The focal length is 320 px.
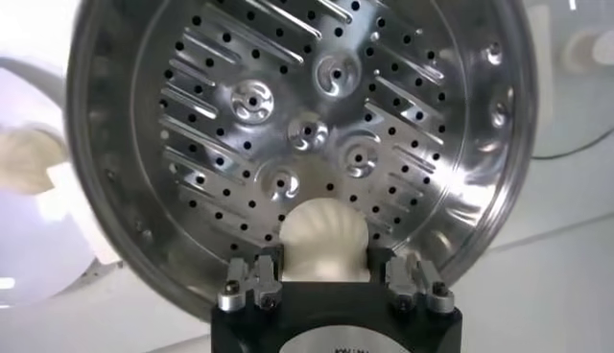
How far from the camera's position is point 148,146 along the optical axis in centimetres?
25.6

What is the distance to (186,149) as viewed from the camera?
10.45 inches

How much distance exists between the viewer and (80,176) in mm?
193

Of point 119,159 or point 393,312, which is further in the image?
point 119,159

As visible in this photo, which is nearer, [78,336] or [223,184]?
[223,184]

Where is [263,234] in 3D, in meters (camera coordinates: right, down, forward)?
(-0.044, 0.050, 0.294)

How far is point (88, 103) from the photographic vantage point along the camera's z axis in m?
0.192

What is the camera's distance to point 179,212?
0.279 metres

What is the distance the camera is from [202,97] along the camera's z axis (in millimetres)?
254

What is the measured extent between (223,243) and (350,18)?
0.721ft

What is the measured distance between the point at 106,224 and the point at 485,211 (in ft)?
0.849

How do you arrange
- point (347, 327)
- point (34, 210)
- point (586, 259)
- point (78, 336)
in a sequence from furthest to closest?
point (586, 259)
point (78, 336)
point (34, 210)
point (347, 327)

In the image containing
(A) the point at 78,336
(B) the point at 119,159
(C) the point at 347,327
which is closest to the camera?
(C) the point at 347,327

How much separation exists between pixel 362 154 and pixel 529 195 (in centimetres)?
34.4

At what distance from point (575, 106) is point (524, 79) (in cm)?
33.5

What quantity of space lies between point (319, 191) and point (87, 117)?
178mm

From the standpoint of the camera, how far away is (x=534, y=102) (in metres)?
0.209

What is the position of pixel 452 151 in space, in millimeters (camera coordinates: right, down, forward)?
(125, -26, 281)

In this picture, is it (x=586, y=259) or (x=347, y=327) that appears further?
(x=586, y=259)

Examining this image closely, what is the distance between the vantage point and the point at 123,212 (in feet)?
0.716

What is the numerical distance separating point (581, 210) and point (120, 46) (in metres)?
0.628

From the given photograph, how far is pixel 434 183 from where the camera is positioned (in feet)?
0.945

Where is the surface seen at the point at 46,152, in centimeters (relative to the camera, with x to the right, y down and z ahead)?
(-31.3, -3.3, 37.3)
